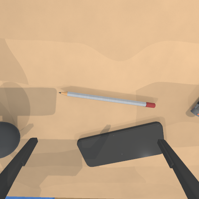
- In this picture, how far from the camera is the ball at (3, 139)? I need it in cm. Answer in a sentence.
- The camera sees the ball at (3, 139) at a depth of 18.5 centimetres.
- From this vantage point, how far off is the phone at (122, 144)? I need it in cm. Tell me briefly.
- The camera depth at the phone at (122, 144) is 23.3 centimetres.
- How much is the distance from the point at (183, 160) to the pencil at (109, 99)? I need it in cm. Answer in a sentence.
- The vector from the point at (183, 160) to the pencil at (109, 99) has a length of 20.6 centimetres.
